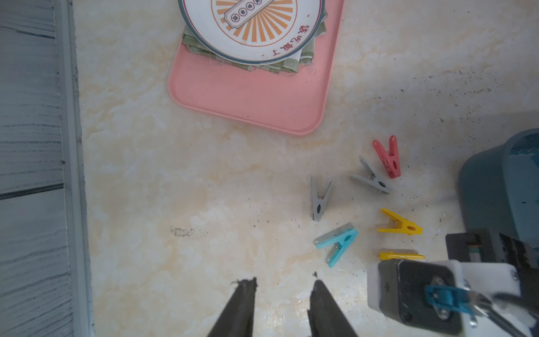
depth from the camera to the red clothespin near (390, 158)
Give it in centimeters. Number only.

25.5

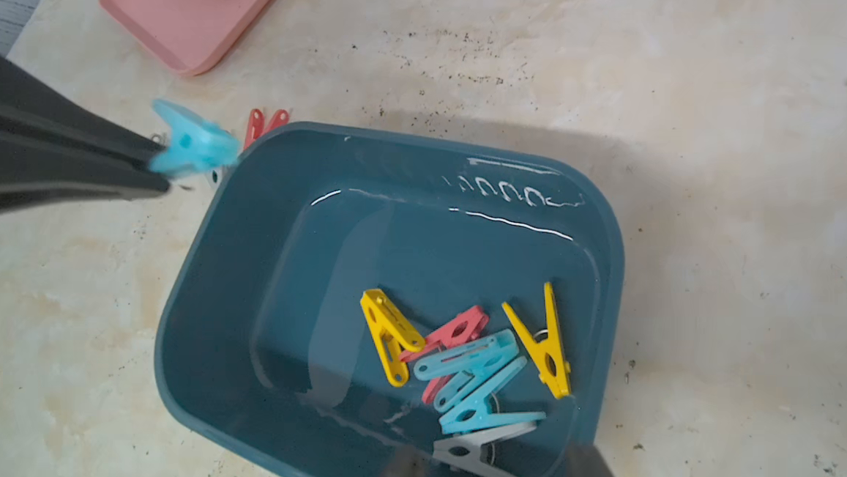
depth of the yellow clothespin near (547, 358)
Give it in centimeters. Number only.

25.9

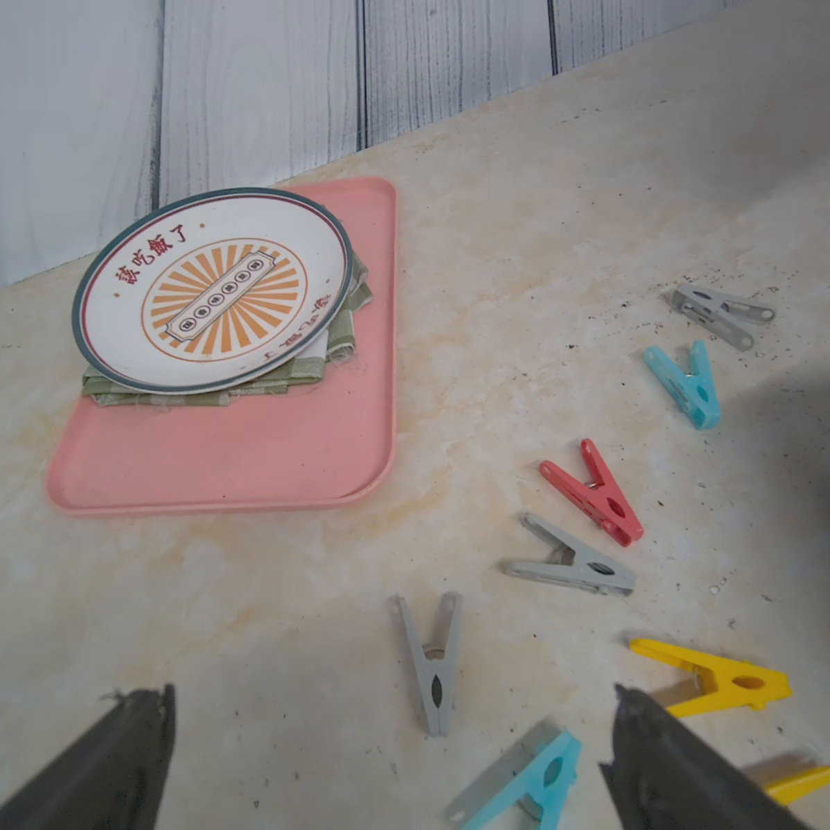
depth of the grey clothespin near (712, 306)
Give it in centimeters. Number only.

29.4

